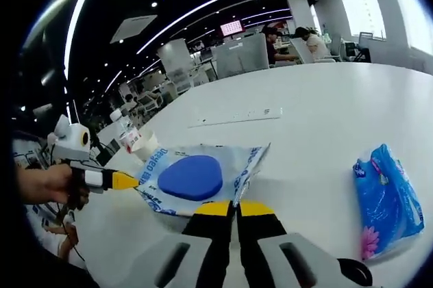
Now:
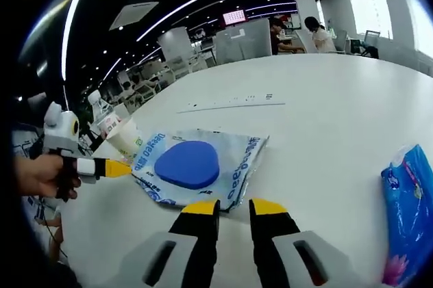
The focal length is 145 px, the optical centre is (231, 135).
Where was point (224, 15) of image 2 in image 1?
[221, 26]
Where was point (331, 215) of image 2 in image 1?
[312, 200]
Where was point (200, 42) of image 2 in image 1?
[199, 53]
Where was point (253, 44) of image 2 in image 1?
[250, 57]
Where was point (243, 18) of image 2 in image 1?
[240, 29]
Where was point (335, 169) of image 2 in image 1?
[316, 167]
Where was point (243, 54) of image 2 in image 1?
[242, 65]
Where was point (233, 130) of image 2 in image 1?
[238, 141]
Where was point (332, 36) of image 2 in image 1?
[327, 41]
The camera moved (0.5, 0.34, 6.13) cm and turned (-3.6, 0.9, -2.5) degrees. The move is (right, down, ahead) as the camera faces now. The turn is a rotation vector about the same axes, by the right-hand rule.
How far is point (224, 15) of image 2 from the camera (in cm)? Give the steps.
In image 1: (221, 26)
Lens distortion: too large to triangulate
Depth: about 227.1 cm
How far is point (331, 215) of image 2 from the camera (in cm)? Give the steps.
In image 1: (312, 200)
Lens distortion: too large to triangulate
Depth: about 9.6 cm
